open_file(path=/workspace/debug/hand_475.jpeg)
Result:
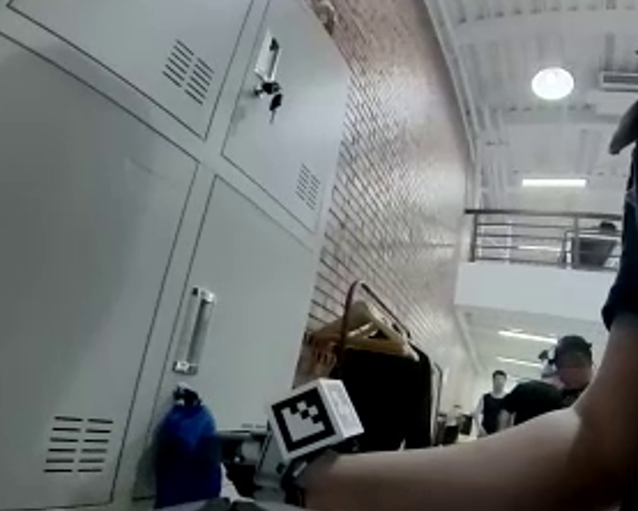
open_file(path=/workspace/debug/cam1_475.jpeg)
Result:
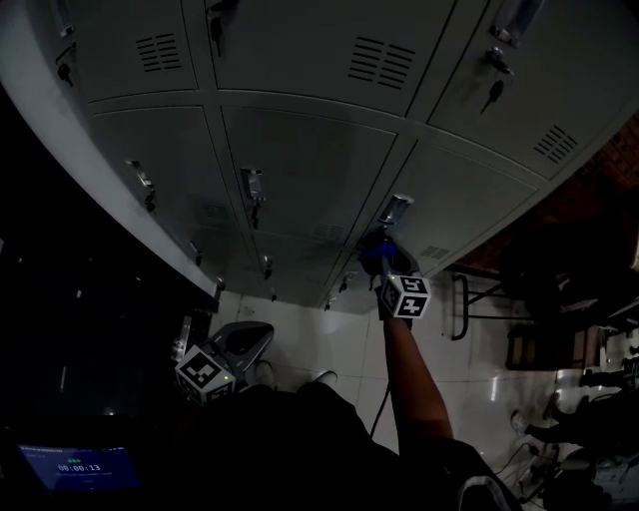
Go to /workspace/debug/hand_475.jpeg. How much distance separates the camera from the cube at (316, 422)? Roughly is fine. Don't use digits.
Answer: thirty-one centimetres
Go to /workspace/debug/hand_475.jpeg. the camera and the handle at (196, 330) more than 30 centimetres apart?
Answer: yes
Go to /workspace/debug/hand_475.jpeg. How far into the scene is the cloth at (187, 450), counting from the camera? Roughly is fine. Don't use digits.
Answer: thirty-three centimetres
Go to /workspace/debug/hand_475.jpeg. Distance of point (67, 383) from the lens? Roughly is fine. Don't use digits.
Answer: twenty-five centimetres
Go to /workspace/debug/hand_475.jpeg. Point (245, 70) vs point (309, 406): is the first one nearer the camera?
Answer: no
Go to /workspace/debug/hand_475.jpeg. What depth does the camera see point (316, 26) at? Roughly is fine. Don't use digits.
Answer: seventy centimetres
